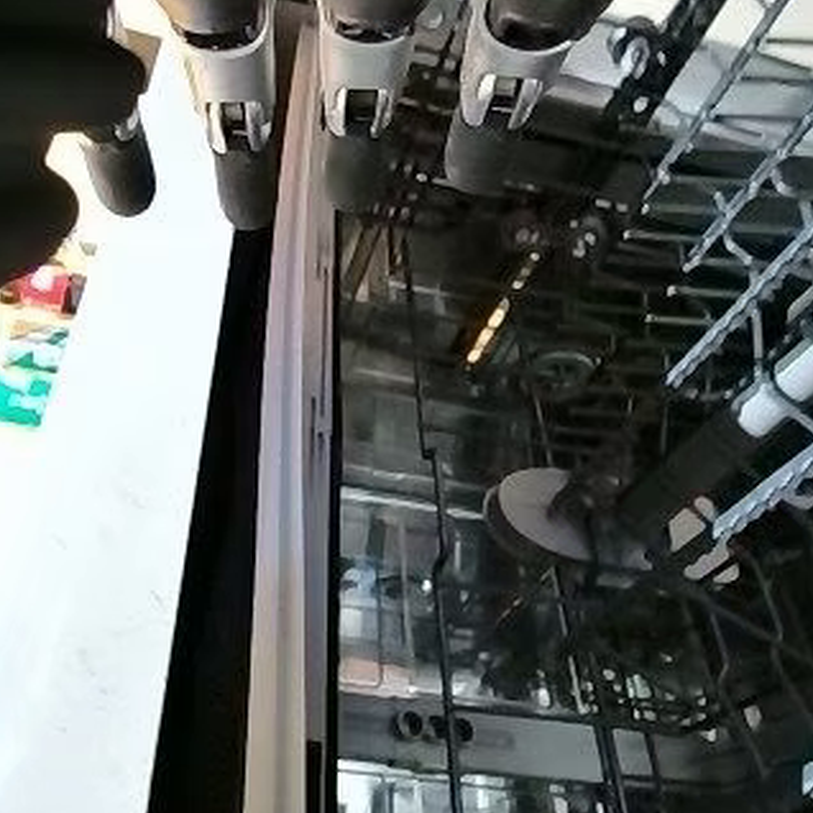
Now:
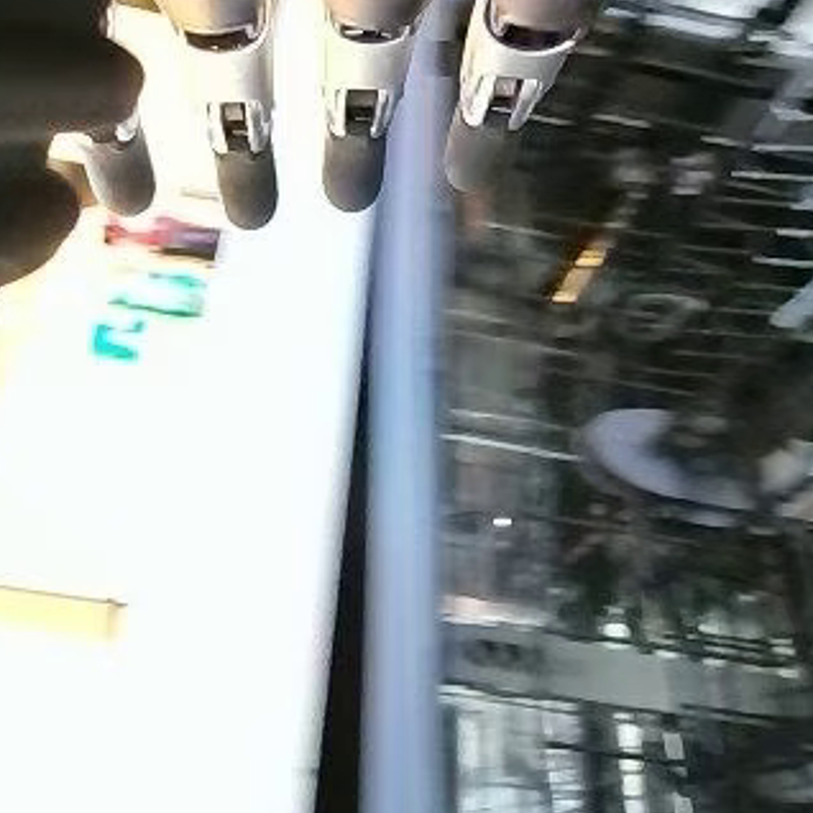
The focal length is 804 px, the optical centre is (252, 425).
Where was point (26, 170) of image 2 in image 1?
on the gripper
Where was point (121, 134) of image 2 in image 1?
on the gripper
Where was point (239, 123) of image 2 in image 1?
on the gripper
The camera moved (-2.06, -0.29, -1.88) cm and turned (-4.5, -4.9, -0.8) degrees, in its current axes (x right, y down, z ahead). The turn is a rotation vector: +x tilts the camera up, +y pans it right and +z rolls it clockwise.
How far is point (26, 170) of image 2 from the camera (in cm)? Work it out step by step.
In image 1: it moves with the camera, so can't triangulate
Estimated depth ≈ 6.1 cm
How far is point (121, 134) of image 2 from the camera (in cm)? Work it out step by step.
In image 1: it moves with the camera, so can't triangulate
Estimated depth ≈ 14.0 cm
